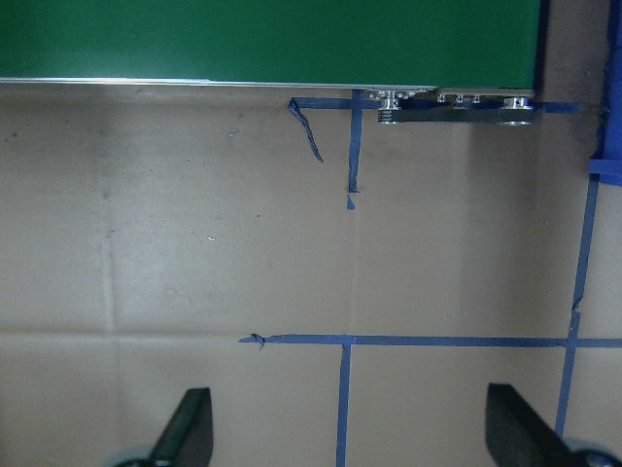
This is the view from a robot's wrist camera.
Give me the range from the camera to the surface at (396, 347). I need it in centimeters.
~48.2 cm
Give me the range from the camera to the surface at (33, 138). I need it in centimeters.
~43.5 cm
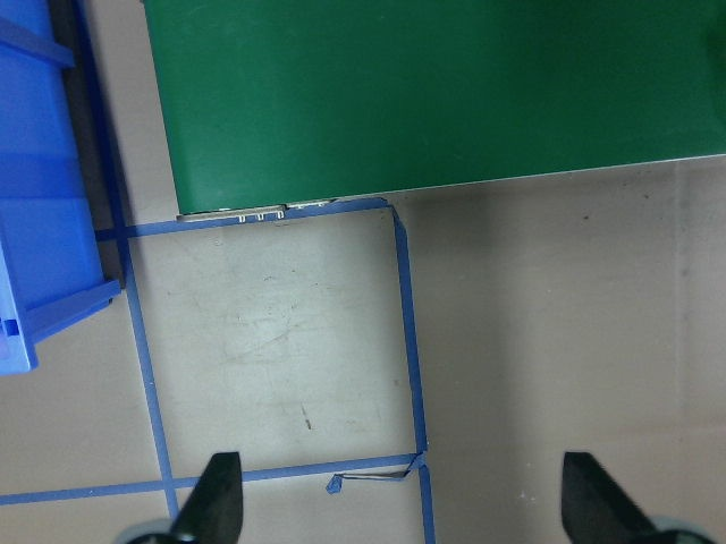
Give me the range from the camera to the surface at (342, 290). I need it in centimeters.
~46.2 cm
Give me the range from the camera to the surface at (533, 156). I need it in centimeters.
~37.4 cm
